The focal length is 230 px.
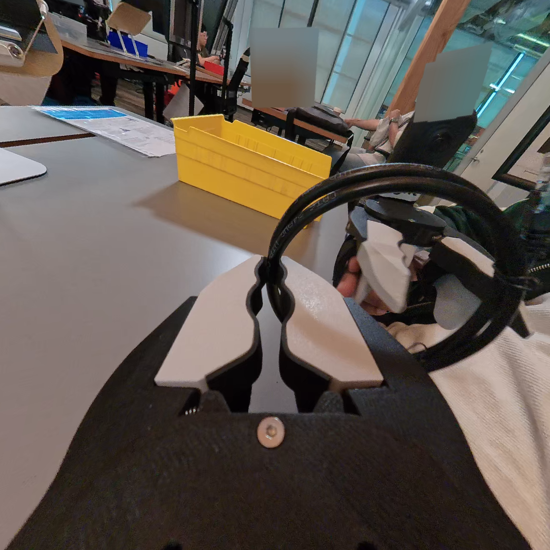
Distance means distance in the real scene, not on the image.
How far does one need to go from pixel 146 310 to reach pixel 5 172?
302 millimetres

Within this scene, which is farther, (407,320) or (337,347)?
(407,320)

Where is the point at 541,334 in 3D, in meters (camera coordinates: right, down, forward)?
(0.270, 0.060, 0.234)

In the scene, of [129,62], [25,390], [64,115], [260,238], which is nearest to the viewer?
[25,390]

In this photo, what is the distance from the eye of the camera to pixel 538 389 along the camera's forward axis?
18.5 cm

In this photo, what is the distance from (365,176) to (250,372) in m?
0.08

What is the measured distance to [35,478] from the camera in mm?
126

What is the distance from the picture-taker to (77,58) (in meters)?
1.81

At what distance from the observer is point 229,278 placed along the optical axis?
106 millimetres

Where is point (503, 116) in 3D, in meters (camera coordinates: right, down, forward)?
(2.794, -1.937, 2.818)

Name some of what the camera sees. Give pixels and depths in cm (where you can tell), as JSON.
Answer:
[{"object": "coiled black cable", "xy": [387, 181]}, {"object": "yellow bin", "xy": [247, 160], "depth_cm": 38.9}, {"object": "grey counter", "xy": [104, 238], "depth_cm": 27.8}]

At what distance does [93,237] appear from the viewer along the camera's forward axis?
273 mm

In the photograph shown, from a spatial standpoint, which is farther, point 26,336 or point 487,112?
point 487,112

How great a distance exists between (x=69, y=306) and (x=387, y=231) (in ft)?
0.90

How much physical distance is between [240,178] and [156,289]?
0.26 metres

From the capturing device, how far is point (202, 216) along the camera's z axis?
0.38m

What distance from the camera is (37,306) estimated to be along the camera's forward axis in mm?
195

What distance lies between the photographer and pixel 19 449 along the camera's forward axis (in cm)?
13.3
